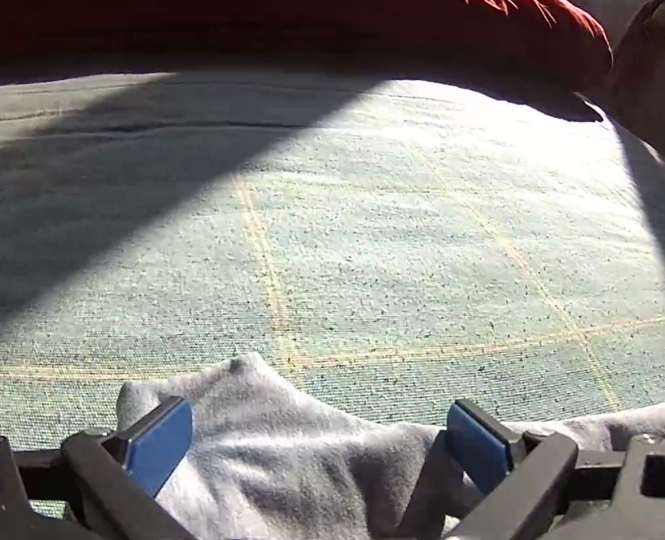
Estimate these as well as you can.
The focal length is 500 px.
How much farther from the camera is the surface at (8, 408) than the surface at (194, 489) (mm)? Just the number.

28

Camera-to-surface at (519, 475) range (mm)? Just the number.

79

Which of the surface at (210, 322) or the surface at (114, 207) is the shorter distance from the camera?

surface at (210, 322)

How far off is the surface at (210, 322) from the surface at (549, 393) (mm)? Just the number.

159

